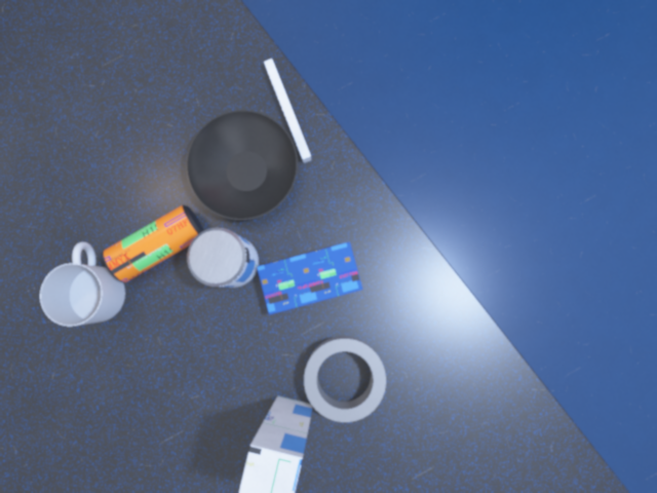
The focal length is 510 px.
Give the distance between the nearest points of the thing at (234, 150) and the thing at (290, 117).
15 millimeters.

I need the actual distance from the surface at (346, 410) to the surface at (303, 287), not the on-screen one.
173 millimeters.

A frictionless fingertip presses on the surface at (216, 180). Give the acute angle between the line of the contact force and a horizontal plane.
55°.

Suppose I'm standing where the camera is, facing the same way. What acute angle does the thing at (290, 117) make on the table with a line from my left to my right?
69°.

